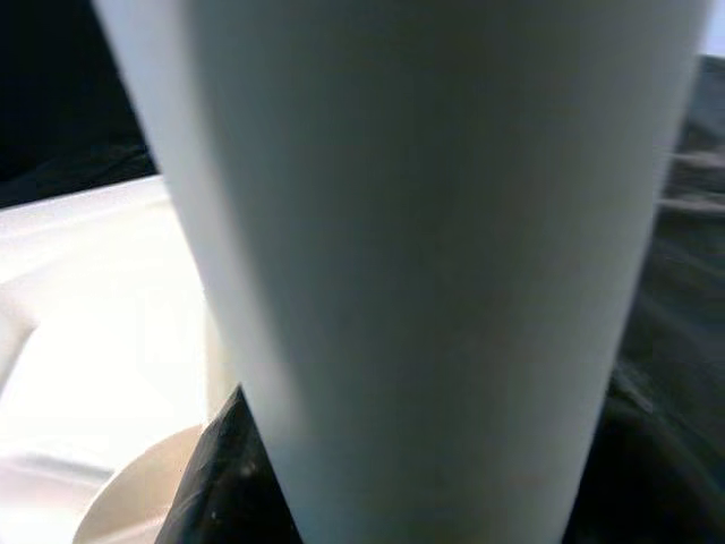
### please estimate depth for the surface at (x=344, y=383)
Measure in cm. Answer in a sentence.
The surface at (x=344, y=383) is at a depth of 5.4 centimetres.

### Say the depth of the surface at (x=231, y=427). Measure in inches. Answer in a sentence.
The surface at (x=231, y=427) sits 2.6 inches from the camera.

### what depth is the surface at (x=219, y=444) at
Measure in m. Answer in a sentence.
In this image, the depth of the surface at (x=219, y=444) is roughly 0.064 metres.

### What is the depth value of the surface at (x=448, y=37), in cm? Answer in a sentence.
Measured from the camera, the surface at (x=448, y=37) is 3.8 centimetres away.

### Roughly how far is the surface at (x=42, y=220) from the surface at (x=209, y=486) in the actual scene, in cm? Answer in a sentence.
The surface at (x=209, y=486) lies at a distance from the surface at (x=42, y=220) of about 29.7 centimetres.

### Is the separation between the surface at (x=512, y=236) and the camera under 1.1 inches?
no

